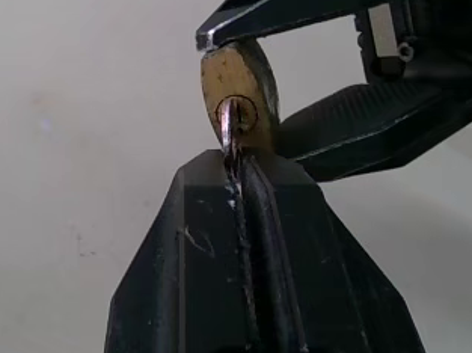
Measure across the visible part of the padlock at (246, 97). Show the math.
Real size: about 1.3 cm
Endpoints: (205, 106), (276, 92)
Apparent size = sqrt((276 - 205)^2 + (106 - 92)^2) = 72 px
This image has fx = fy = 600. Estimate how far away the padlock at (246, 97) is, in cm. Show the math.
Distance from the camera = focal length * real size / apparent size = 600 * 1.3 / 72 = 10.8 cm
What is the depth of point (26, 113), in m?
0.245
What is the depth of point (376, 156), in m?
0.132
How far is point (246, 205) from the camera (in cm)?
7.8
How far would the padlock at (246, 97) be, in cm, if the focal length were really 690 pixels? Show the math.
Distance from the camera = focal length * real size / apparent size = 690 * 1.3 / 72 = 12.5 cm
